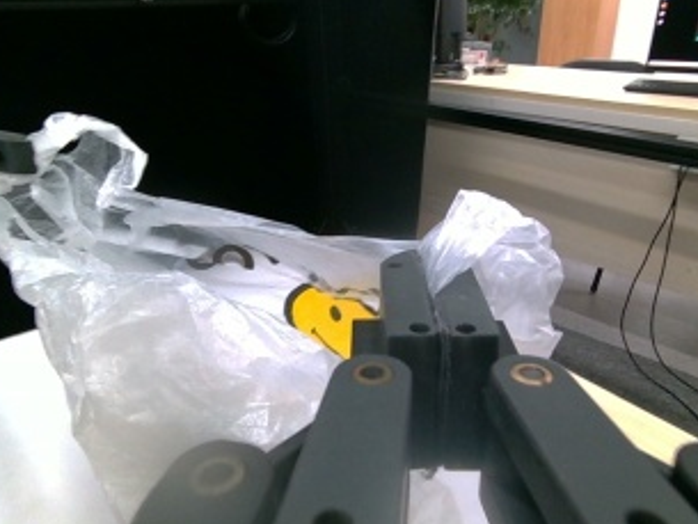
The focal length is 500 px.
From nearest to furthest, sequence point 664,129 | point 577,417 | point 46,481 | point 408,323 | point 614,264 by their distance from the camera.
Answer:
1. point 577,417
2. point 408,323
3. point 46,481
4. point 664,129
5. point 614,264

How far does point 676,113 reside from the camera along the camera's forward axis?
1.18 metres

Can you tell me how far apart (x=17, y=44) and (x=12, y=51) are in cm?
1.8

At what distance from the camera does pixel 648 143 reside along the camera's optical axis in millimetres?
938

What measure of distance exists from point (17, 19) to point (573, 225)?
1.53 m

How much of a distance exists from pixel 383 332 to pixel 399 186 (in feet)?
4.91

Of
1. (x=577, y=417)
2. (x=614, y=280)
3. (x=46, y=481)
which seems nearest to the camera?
(x=577, y=417)

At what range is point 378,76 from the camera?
1449 millimetres

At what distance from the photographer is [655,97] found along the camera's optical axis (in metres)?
1.33

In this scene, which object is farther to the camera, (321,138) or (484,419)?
(321,138)

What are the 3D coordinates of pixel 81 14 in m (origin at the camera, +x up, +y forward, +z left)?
(0.569, 1.172, 0.613)

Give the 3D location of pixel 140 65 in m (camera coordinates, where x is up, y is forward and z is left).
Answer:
(0.502, 1.294, 0.529)

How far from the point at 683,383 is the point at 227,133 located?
155.2 centimetres

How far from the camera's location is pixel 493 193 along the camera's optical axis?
169.7 centimetres

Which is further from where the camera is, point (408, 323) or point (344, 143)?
point (344, 143)

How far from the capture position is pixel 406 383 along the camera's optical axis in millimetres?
69

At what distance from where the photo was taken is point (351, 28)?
1446 mm

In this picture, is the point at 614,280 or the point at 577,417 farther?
the point at 614,280

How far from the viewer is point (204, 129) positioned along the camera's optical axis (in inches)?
57.69

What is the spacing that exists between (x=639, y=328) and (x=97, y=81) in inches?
70.63

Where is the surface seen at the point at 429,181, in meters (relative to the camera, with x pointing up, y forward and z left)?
(0.304, 1.875, -0.306)

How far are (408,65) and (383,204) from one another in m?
0.44

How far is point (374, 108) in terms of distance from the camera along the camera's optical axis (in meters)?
1.50
